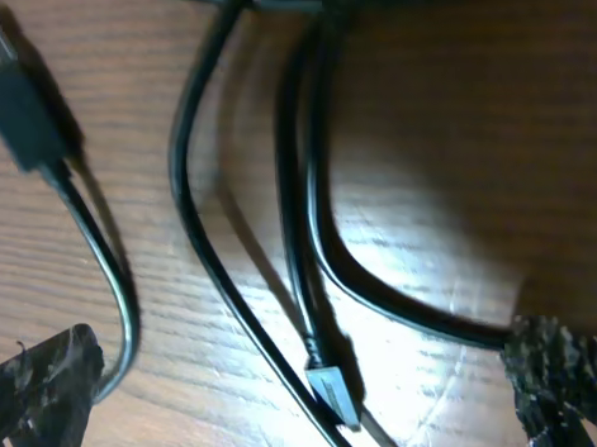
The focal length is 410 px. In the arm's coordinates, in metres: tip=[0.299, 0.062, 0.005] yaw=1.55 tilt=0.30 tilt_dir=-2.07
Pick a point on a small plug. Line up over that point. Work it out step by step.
Small plug: pixel (331, 390)
Spot straight below the gripper: (313, 331)
Gap right in the image ≈ 0.005 m
Gap up in the image ≈ -0.017 m
Image right, in the arm's axes = (cos(yaw), sin(yaw)) = (cos(1.55), sin(1.55)) = (0.021, 1.000)
Image up, in the arm's axes = (-sin(yaw), cos(yaw)) = (-1.000, 0.021)
Move = gap right × image right + gap up × image up = 0.005 × (0.021, 1.000) + (-0.017) × (-1.000, 0.021) = (0.017, 0.005) m
Goal = tip + move = (0.299, 0.062) + (0.017, 0.005) = (0.316, 0.067) m
Distance to move = √(0.017² + 0.005²) = 0.018 m
Lined up before the move (within 0.02 m)? 0.018 < 0.02, so yes
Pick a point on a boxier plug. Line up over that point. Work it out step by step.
Boxier plug: pixel (13, 85)
Spot straight below the gripper: (313, 331)
Gap right in the image ≈ -0.081 m
Gap up in the image ≈ 0.063 m
Image right, in the arm's axes = (cos(yaw), sin(yaw)) = (cos(1.55), sin(1.55)) = (0.021, 1.000)
Image up, in the arm's axes = (-sin(yaw), cos(yaw)) = (-1.000, 0.021)
Move = gap right × image right + gap up × image up = -0.081 × (0.021, 1.000) + 0.063 × (-1.000, 0.021) = (-0.065, -0.080) m
Goal = tip + move = (0.299, 0.062) + (-0.065, -0.080) = (0.234, -0.018) m
Distance to move = √((-0.065)² + (-0.080)²) = 0.103 m
Lined up before the move (within 0.02 m)? 0.103 ≥ 0.02, so no
